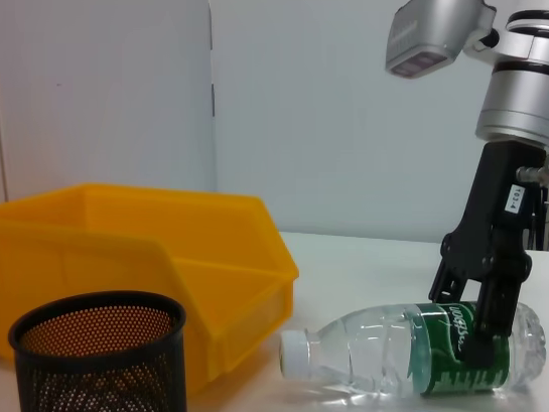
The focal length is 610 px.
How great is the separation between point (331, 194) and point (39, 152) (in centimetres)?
41.4

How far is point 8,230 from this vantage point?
43.4cm

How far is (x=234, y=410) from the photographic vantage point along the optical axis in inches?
16.08

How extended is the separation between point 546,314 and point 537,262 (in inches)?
6.37

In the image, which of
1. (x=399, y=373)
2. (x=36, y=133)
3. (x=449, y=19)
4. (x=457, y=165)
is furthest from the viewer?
(x=457, y=165)

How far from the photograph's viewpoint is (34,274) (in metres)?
0.44

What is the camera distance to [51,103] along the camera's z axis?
0.54m

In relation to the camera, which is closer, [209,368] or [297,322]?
[209,368]

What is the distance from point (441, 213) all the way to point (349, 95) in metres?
0.20

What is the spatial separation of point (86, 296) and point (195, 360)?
87 mm

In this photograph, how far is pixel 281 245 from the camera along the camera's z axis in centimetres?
49.5

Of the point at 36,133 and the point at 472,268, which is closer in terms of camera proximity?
the point at 472,268

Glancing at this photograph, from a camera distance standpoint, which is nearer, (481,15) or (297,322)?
(481,15)

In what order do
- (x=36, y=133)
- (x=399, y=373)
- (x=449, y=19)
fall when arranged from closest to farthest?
(x=449, y=19) → (x=399, y=373) → (x=36, y=133)

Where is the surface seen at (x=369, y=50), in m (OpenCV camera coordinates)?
(0.119, -0.196, 0.782)

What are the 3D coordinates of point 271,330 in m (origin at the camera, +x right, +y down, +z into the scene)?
(-0.002, 0.096, 0.466)

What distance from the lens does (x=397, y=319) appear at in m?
0.40

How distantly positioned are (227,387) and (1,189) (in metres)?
0.24

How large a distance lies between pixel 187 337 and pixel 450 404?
0.18 metres

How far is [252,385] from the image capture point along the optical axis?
0.44 m

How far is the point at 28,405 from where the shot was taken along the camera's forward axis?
28.3 cm

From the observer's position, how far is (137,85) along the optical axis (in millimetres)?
668

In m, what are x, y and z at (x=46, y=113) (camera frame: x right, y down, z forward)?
(-0.196, -0.080, 0.536)
